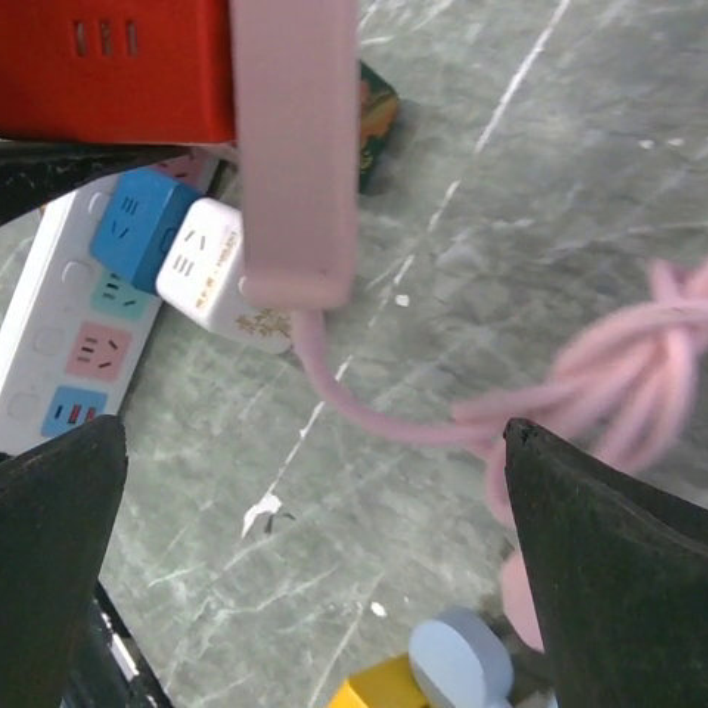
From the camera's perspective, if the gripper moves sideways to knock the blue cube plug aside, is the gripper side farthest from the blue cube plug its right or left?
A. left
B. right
B
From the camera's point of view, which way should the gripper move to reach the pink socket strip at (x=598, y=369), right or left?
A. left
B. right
B
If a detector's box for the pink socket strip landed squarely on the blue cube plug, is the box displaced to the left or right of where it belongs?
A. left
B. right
A
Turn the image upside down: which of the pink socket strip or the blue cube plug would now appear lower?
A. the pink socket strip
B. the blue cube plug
B
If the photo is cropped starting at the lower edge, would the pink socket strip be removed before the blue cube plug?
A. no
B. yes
B
